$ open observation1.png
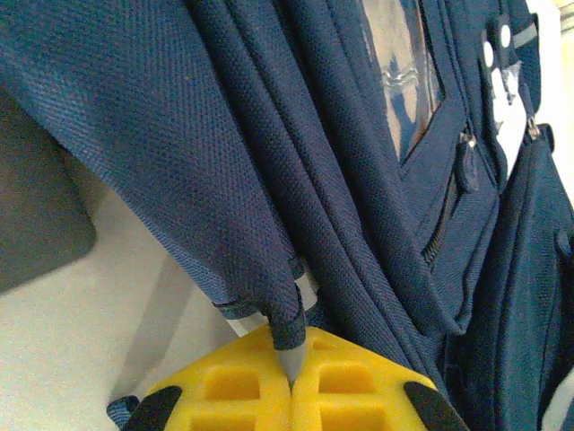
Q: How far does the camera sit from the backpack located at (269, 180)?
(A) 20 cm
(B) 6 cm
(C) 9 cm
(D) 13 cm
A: C
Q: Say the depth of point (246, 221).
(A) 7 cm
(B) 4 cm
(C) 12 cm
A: A
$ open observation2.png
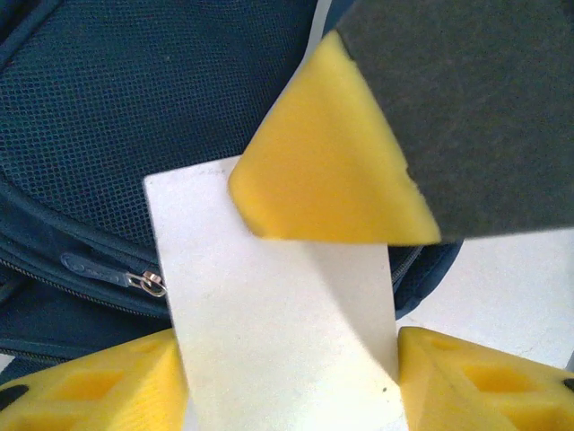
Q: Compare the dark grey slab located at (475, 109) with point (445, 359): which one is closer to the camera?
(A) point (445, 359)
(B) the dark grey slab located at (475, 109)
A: B
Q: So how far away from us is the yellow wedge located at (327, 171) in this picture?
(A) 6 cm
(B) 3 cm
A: A
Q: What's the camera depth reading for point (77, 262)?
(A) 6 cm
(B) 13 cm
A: B
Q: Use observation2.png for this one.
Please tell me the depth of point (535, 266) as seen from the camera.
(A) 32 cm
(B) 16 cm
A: A
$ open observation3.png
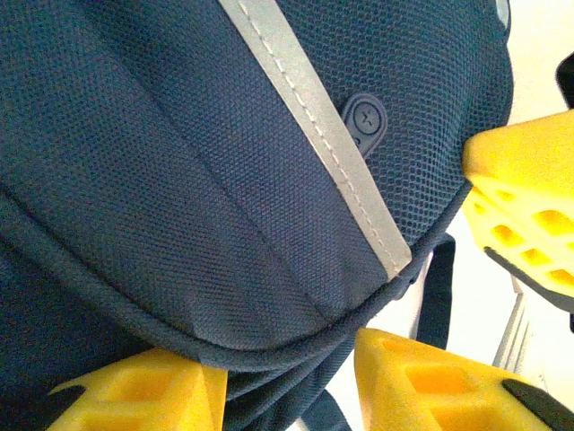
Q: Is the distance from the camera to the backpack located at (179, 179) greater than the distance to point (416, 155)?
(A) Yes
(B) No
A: B
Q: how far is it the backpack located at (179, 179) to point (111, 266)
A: 2 cm
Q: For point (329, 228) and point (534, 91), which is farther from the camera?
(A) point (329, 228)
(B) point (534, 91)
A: B
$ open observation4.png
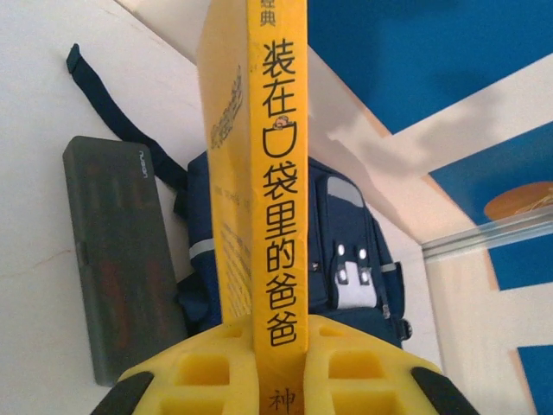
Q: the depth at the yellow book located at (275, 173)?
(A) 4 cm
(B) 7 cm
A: B
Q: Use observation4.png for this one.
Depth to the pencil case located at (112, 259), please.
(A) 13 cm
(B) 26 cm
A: B
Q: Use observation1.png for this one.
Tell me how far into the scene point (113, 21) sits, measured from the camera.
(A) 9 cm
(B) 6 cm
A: B
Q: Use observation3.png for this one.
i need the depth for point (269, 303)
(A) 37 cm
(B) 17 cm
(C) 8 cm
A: C
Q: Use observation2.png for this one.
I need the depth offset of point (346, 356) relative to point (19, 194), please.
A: -4 cm
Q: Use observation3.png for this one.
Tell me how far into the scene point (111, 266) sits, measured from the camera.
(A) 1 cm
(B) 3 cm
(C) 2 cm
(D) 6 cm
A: D
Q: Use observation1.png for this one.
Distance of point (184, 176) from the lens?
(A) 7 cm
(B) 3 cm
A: A
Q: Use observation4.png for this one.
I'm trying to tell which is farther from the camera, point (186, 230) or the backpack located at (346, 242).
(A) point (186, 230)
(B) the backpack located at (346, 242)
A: B
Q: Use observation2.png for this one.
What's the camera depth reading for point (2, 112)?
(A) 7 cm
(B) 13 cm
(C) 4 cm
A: B
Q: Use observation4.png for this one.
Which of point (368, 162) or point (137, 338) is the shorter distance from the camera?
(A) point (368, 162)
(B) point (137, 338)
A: B
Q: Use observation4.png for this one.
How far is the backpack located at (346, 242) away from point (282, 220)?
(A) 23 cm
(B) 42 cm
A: B
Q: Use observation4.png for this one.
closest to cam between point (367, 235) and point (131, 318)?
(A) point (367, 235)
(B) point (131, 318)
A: B
